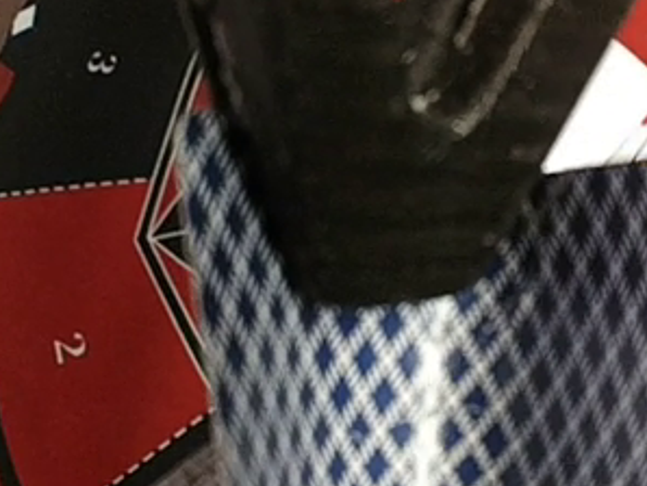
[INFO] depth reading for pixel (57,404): 26 centimeters
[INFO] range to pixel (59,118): 29 centimeters
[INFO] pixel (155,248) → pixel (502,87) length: 22 centimeters
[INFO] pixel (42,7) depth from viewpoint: 31 centimeters
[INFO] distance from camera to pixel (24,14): 31 centimeters
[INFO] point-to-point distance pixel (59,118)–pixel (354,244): 27 centimeters
